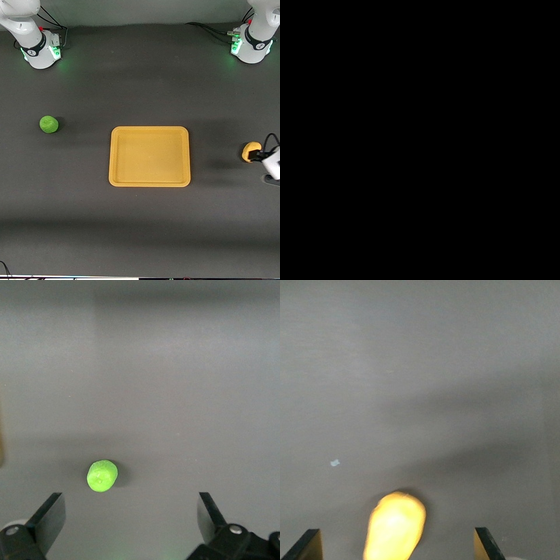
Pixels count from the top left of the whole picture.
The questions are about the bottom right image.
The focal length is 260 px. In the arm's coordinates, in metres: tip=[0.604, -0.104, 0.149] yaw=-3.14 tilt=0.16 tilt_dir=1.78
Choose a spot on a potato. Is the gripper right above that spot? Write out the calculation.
Potato: pixel (394, 532)
Spot straight below the gripper: (402, 466)
Gap right in the image ~ -0.010 m
Gap up in the image ~ -0.061 m
Image right, in the arm's axes = (cos(yaw), sin(yaw)) = (cos(-3.14), sin(-3.14)) = (-1.000, -0.002)
Image up, in the arm's axes = (-sin(yaw), cos(yaw)) = (0.002, -1.000)
Move = gap right * image right + gap up * image up = -0.010 * (-1.000, -0.002) + (-0.061) * (0.002, -1.000) = (0.010, 0.061) m
Goal = tip + move = (0.604, -0.104) + (0.010, 0.061) = (0.614, -0.043) m
Length of the move = sqrt(0.010**2 + 0.061**2) = 0.062 m
Lined up (within 0.02 m)? 0.062 >= 0.02, so no
